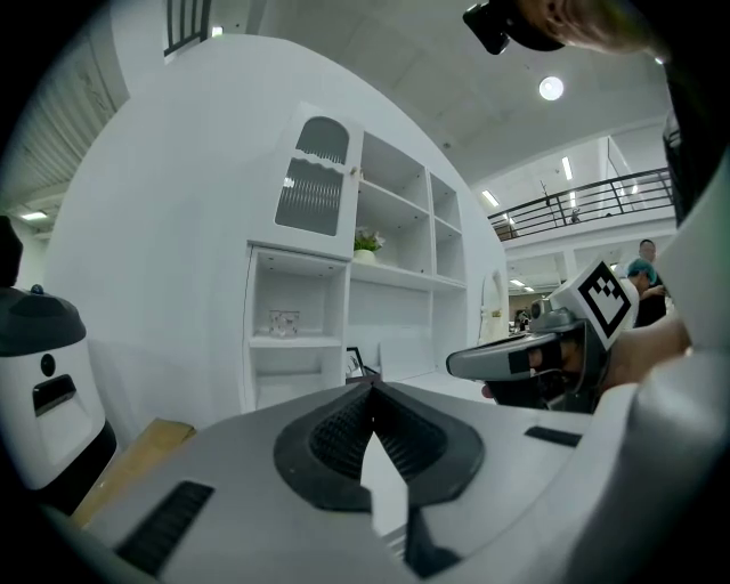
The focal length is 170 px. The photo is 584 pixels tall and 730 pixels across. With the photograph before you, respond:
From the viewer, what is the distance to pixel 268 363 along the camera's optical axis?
58.4cm

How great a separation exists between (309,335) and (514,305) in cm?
644.7

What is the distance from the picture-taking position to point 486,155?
3.456m

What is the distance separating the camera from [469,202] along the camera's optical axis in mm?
1575

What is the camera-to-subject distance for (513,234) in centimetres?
396.9

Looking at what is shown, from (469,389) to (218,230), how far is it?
1323 millimetres

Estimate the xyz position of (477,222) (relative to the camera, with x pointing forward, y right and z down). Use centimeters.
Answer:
(160.1, 119.7, -76.0)

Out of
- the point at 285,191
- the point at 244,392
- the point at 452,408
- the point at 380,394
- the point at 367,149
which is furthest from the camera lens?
the point at 367,149

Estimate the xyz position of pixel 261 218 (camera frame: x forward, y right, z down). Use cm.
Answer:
(39.1, -27.5, -19.6)

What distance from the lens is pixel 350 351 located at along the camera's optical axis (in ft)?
2.458

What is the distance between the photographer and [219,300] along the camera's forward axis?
50.8 cm

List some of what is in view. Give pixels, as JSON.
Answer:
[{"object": "mezzanine railing", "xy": [593, 196]}]

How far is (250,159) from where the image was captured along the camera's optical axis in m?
0.565

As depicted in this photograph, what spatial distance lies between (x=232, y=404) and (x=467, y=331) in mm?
1128

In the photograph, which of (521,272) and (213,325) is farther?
(521,272)

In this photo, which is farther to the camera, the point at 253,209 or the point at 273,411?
the point at 253,209

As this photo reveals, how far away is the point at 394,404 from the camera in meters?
0.084

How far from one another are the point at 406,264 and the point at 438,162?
130.8cm
